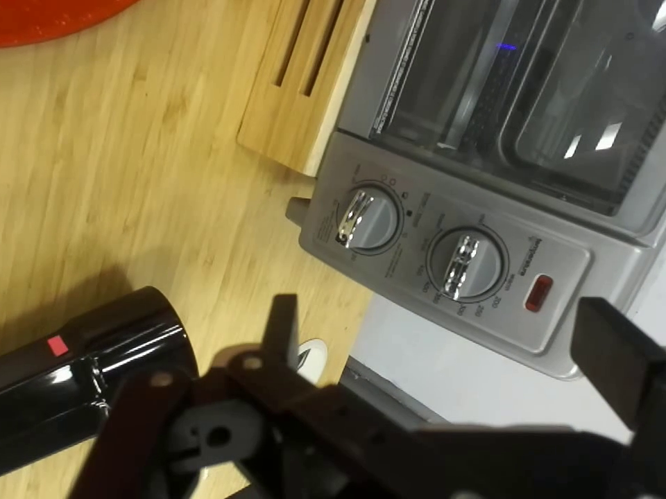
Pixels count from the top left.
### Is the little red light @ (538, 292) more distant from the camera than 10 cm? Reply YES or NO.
YES

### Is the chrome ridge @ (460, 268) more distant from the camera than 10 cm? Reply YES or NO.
YES

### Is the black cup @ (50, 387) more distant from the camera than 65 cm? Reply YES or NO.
NO

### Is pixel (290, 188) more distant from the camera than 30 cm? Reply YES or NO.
YES

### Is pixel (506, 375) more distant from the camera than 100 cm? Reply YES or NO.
NO

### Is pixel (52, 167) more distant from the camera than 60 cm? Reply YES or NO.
NO

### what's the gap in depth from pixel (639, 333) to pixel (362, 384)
73.5 cm

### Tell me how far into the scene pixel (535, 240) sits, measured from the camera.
26.1 cm

